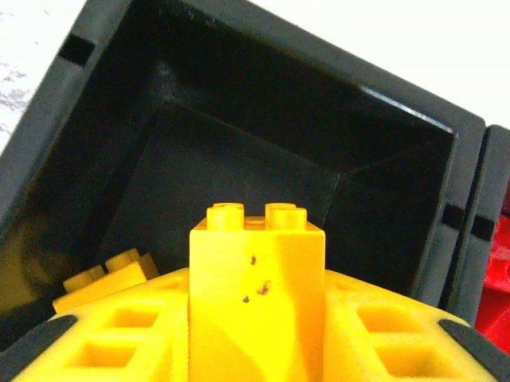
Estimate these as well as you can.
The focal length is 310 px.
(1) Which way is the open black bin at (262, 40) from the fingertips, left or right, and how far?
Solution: right: 0.1 centimetres
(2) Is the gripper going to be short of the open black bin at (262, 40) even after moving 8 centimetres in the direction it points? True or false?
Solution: false
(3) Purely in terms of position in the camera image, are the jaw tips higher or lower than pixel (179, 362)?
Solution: higher
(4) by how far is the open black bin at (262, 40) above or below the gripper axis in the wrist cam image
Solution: up: 6.6 centimetres
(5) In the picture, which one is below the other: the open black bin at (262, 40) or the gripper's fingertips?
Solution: the gripper's fingertips
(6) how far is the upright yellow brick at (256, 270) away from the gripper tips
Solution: 2.4 centimetres
